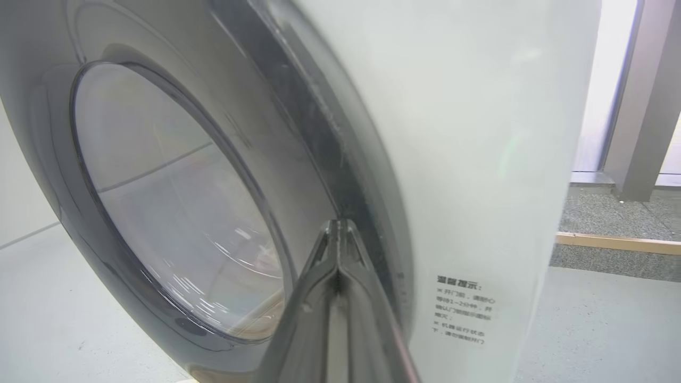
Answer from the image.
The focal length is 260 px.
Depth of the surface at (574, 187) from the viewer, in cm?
85.7 centimeters

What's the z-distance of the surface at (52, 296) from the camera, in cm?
109.6 centimeters

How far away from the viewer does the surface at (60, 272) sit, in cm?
126.0 centimeters

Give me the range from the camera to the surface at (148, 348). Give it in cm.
75.7 centimeters

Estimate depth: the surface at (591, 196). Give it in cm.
81.1 centimeters

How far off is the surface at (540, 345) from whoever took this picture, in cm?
56.5 centimeters

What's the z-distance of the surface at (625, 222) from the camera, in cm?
69.6 centimeters

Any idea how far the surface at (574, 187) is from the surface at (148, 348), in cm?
144.4 centimeters

